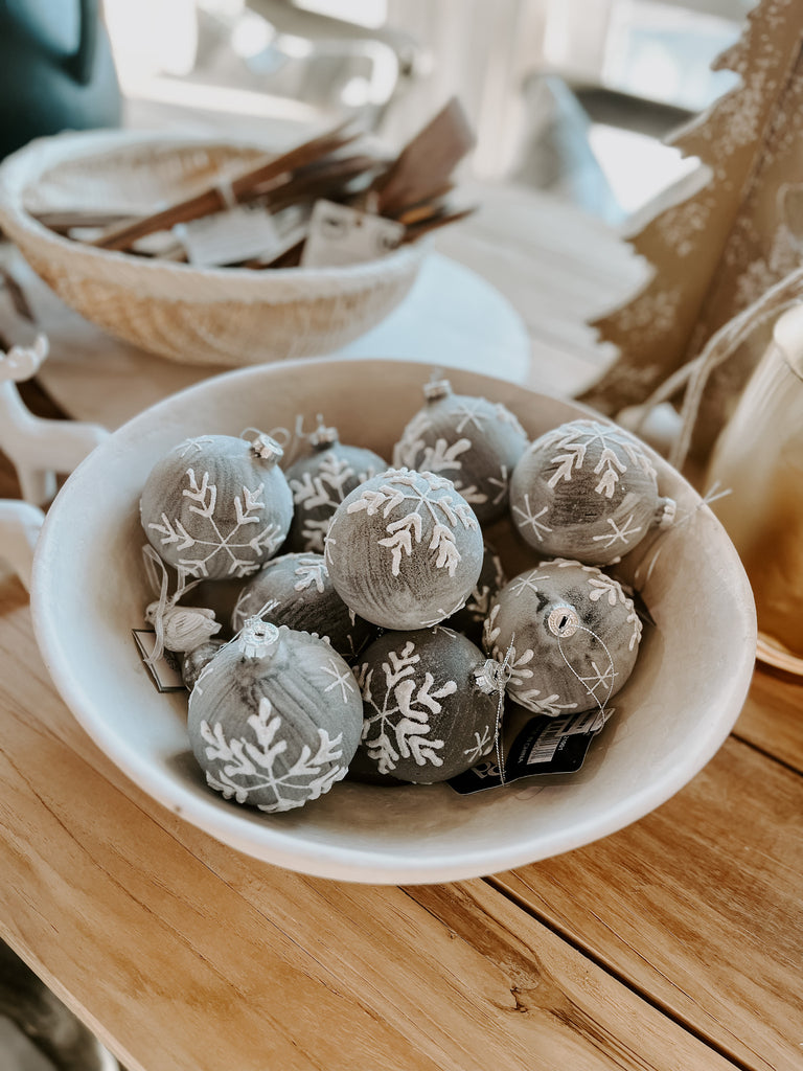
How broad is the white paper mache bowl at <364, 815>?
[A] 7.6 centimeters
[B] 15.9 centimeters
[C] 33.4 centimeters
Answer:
C
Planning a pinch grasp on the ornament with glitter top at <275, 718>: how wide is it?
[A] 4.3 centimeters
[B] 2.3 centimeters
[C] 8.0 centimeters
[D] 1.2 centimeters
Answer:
C
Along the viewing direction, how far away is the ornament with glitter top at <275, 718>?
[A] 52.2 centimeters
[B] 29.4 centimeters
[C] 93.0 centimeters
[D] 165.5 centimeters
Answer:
A
